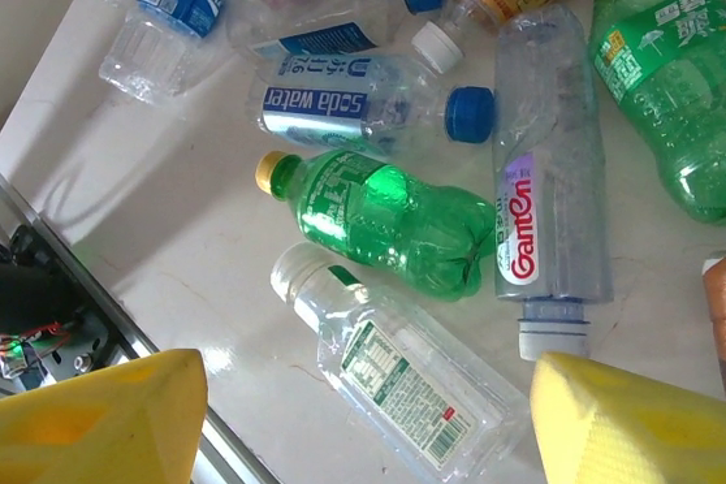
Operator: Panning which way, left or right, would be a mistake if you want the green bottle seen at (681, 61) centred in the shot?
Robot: left
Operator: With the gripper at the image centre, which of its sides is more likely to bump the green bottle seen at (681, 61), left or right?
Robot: right
